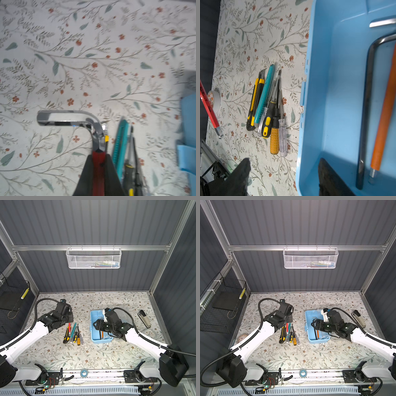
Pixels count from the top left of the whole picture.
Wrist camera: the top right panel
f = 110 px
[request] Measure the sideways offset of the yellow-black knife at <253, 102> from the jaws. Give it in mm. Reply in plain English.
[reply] With respect to the gripper tips, the lateral displacement of the yellow-black knife at <253, 102> is 83 millimeters left.
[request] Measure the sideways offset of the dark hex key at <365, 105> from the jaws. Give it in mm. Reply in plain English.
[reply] With respect to the gripper tips, the lateral displacement of the dark hex key at <365, 105> is 120 millimeters right.
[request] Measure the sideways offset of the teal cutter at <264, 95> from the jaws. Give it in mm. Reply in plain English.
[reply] With respect to the gripper tips, the lateral displacement of the teal cutter at <264, 95> is 45 millimeters left.
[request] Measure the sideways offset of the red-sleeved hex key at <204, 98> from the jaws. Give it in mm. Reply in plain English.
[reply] With respect to the gripper tips, the lateral displacement of the red-sleeved hex key at <204, 98> is 151 millimeters left.
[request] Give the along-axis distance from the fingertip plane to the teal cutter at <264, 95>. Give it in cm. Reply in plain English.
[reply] Moving straight along its axis, the tool tip reaches the level of the teal cutter at <264, 95> after 19.5 centimeters.
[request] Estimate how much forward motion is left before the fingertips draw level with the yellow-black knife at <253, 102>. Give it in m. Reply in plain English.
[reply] The gripper's remaining advance to be level with the yellow-black knife at <253, 102> is 0.224 meters.
